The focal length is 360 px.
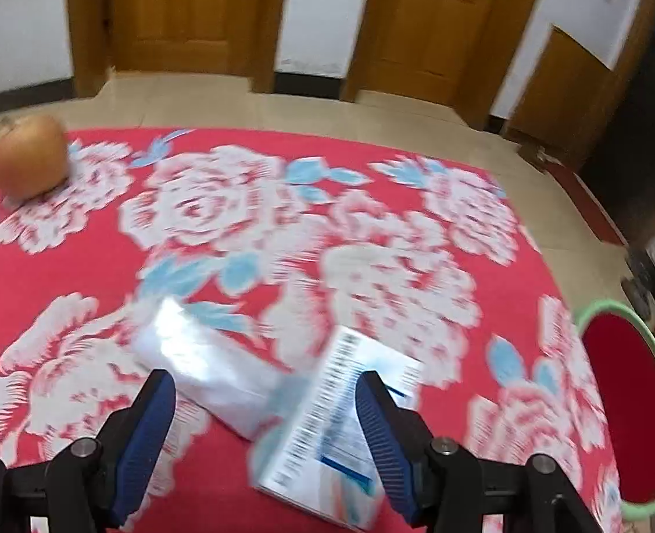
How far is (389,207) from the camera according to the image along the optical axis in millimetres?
284

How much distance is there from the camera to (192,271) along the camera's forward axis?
19.8 centimetres

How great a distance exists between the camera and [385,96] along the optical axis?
6.272 ft

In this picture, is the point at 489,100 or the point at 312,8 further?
the point at 489,100

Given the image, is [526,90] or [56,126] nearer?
[56,126]

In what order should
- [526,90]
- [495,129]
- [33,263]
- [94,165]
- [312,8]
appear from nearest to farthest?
1. [33,263]
2. [94,165]
3. [312,8]
4. [526,90]
5. [495,129]

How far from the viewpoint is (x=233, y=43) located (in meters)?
1.52

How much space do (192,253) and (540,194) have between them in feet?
6.59

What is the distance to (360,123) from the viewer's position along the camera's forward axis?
62.60 inches

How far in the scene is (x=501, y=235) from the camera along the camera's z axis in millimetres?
308

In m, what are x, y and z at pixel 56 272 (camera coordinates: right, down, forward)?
(-0.163, 0.002, 0.171)

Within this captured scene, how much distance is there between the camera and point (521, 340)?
0.23 metres

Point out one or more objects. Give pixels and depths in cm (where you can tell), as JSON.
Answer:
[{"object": "red floral tablecloth", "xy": [215, 509], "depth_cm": 12.2}, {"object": "barcode", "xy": [331, 434], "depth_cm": 14.0}, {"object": "clear plastic packet", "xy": [210, 364]}, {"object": "round orange-brown fruit", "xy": [27, 156], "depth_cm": 17.1}]

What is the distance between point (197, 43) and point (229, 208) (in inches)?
69.49

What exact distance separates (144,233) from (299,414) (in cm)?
15.1

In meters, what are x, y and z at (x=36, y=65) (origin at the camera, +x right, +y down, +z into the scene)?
(-1.316, -1.006, 1.071)

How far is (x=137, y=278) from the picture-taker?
18.5 cm

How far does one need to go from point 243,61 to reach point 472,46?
4.581ft
